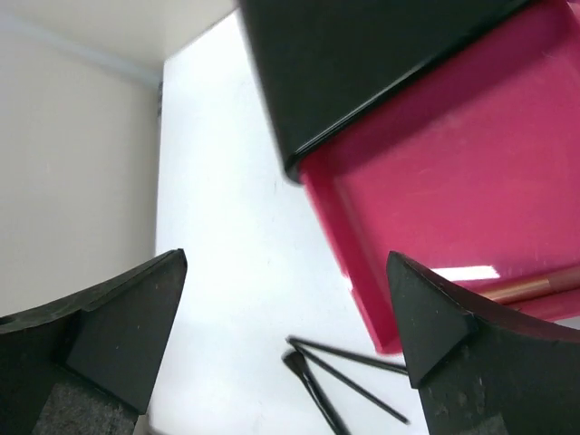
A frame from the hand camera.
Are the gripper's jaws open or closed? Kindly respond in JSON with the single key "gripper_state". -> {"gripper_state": "open"}
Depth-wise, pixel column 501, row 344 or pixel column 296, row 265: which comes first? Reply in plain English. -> pixel column 501, row 344
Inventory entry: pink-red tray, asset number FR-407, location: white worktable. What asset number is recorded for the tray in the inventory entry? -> The recorded asset number is FR-407.
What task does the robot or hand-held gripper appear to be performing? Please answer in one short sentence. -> It appears to be gathering slender stick-like items from a white surface and placing them in a container.
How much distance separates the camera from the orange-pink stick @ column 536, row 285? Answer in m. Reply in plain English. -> Estimated at 0.20 m.
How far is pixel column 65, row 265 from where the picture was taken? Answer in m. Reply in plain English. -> Depth: 0.61 m.
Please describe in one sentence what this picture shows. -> The picture shows two dark gripper fingers above a white surface, with a pink-red tray holding a stick-like item, a large black object beside the tray, and several thin dark items lying loose.
